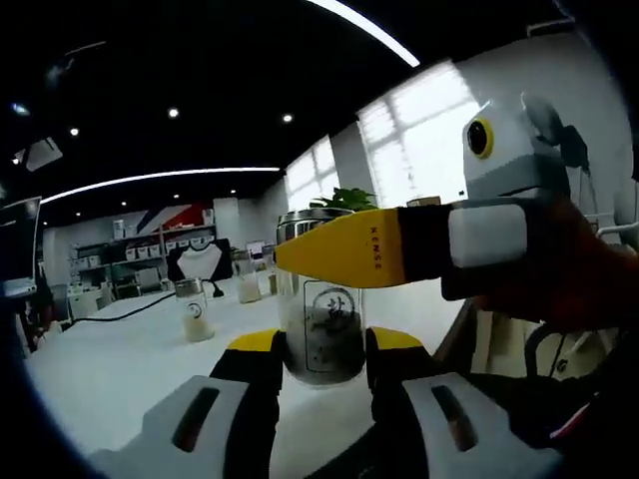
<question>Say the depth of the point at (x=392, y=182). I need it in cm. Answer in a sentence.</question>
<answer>The point at (x=392, y=182) appears at a camera distance of 256.4 centimeters.</answer>
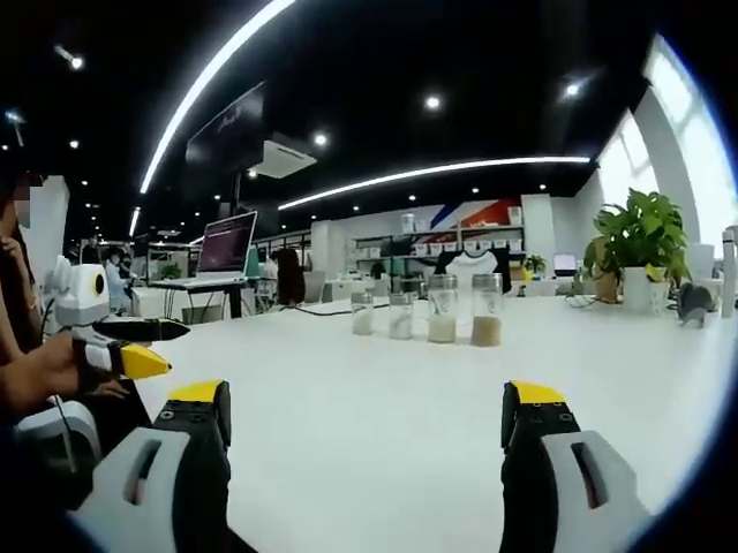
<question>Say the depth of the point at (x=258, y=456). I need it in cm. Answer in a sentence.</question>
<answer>The point at (x=258, y=456) appears at a camera distance of 12.3 centimeters.</answer>
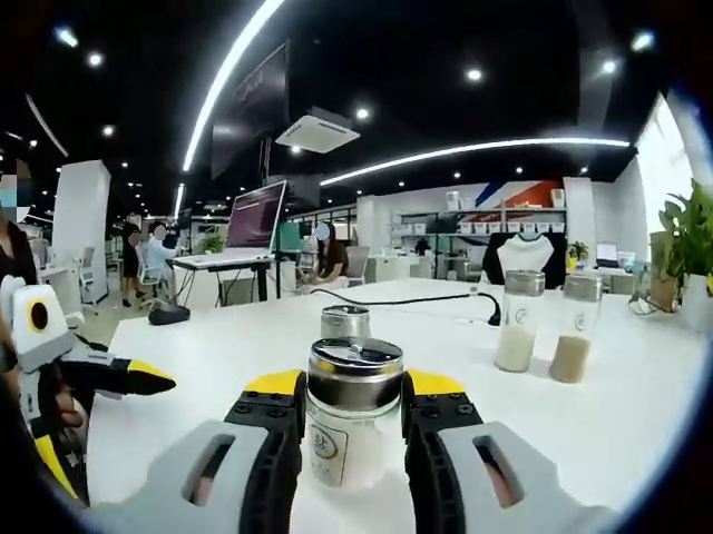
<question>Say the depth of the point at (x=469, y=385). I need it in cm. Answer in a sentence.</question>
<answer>The point at (x=469, y=385) appears at a camera distance of 20.9 centimeters.</answer>
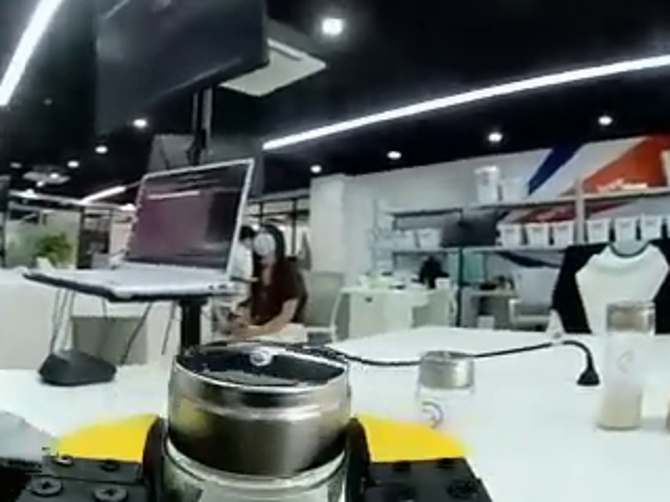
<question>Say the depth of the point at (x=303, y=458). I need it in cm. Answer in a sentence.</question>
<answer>The point at (x=303, y=458) appears at a camera distance of 9.3 centimeters.</answer>
